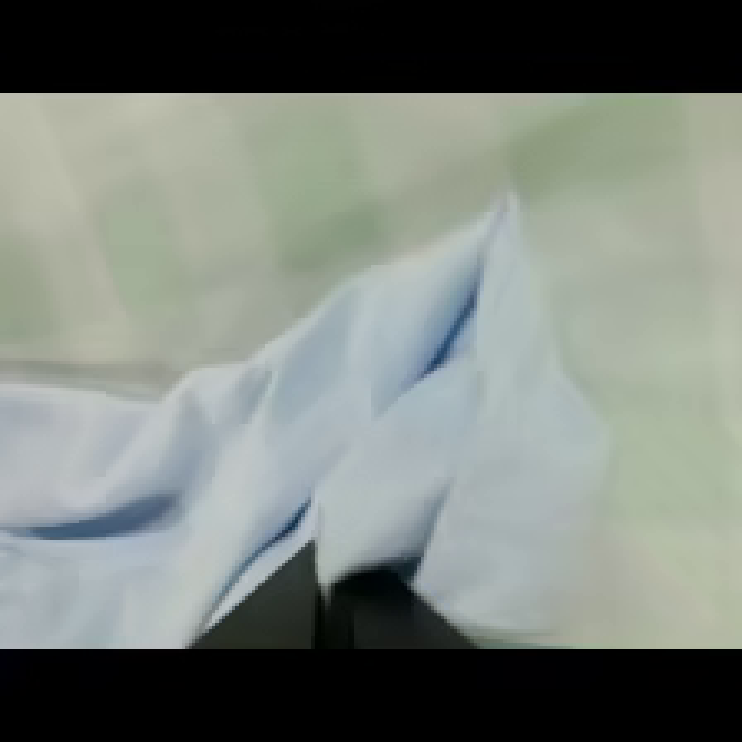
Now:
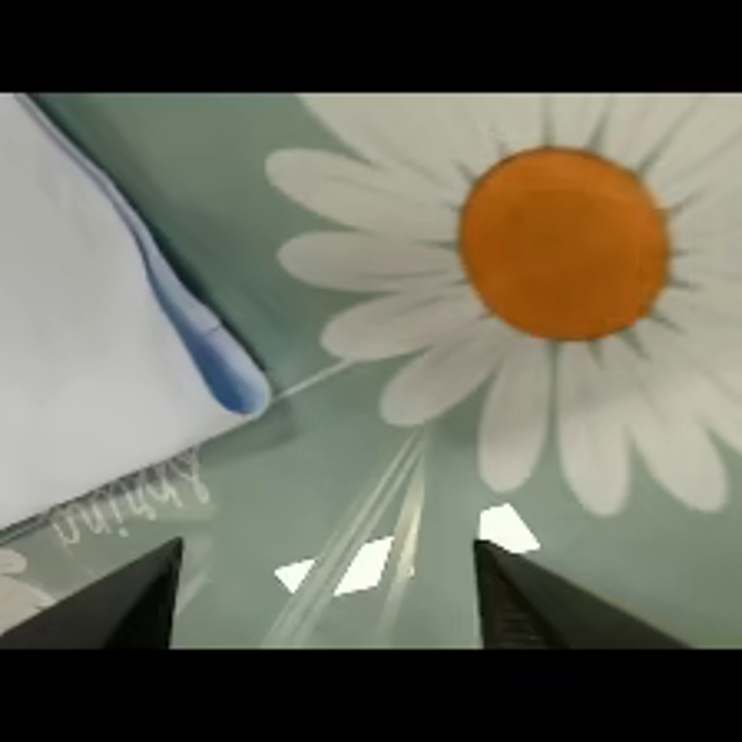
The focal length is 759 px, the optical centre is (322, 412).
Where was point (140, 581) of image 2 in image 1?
on the gripper
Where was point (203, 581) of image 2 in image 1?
out of view
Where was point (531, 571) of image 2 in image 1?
on the gripper
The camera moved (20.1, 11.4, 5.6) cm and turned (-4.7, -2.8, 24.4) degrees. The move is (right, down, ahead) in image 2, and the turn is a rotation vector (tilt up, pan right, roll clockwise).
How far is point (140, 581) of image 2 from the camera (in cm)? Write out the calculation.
Same point in image 1: it moves with the camera, so can't triangulate
Depth by eye ≈ 16.3 cm
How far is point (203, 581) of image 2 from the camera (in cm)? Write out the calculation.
Same point in image 1: out of view, so can't triangulate
Depth by eye ≈ 28.5 cm
